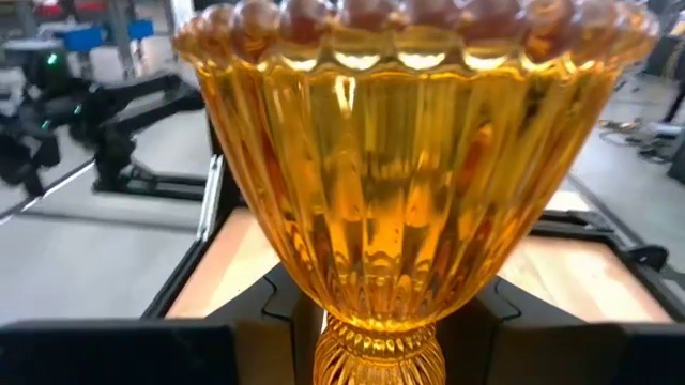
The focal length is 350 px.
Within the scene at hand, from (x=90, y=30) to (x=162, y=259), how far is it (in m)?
3.752

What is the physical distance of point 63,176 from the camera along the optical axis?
2364 mm

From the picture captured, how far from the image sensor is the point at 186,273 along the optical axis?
52.9 centimetres

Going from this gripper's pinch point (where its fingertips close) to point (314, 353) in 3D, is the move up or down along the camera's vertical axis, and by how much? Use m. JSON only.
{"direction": "down", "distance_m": 0.018}

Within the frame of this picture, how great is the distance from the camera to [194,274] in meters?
0.529

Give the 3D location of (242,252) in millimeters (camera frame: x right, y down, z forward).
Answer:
(-164, 104, 576)

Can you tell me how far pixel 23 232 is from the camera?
6.054ft

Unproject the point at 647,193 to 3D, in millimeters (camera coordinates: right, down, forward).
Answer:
(2329, 23, 2618)

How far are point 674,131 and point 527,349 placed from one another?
15.472 ft

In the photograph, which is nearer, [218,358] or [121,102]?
[218,358]

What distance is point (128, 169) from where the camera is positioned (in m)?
0.704

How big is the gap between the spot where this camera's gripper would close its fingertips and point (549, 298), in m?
0.534

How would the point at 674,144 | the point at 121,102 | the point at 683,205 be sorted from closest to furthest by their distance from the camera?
the point at 121,102
the point at 683,205
the point at 674,144

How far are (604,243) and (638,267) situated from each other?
0.076 m

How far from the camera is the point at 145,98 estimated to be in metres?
0.736

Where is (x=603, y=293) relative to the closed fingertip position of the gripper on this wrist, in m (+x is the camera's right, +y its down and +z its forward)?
(0.398, 0.143, 0.427)

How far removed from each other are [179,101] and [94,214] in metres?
1.654

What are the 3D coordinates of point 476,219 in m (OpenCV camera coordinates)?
(0.023, 0.005, 0.059)

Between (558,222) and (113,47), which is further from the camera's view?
(113,47)

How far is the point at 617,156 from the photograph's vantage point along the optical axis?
10.469 feet

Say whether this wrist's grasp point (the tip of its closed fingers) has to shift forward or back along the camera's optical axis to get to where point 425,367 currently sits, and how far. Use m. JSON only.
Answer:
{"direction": "back", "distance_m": 0.038}

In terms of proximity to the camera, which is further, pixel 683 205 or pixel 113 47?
pixel 113 47

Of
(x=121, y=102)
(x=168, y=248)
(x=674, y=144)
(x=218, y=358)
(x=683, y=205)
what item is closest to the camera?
(x=218, y=358)

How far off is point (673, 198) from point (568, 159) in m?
3.506

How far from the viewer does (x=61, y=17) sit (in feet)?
12.594

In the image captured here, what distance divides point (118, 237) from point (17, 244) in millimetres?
472

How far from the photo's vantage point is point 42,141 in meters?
0.496
